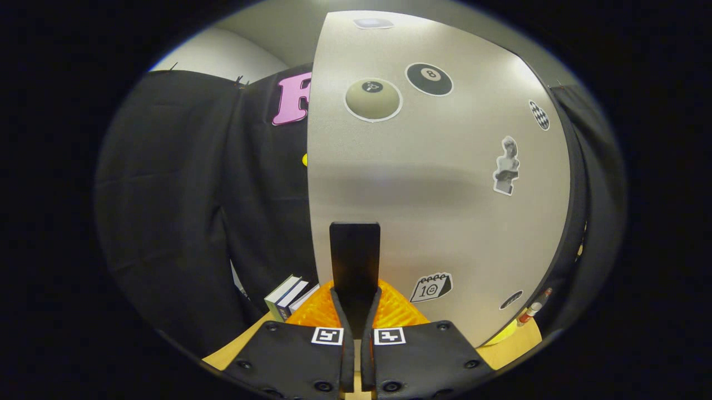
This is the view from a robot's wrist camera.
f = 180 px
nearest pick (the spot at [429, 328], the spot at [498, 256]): The spot at [429, 328].
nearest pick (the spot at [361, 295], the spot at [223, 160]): The spot at [361, 295].
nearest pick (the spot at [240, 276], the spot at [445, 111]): The spot at [445, 111].
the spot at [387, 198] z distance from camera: 14 cm.
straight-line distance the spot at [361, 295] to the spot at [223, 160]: 92 cm.
